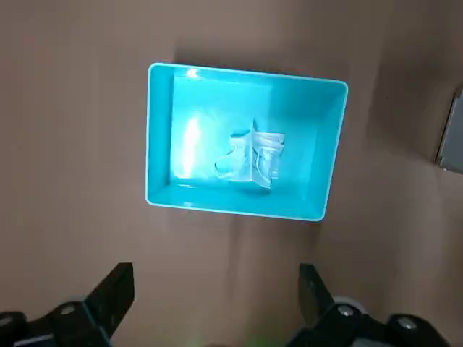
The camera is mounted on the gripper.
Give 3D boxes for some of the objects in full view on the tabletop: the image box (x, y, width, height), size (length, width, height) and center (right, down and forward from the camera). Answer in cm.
1. blue plastic bin: [145, 63, 203, 158]; [32.8, 24.9, 8.9]; [1.9, -5.8, 52.9] cm

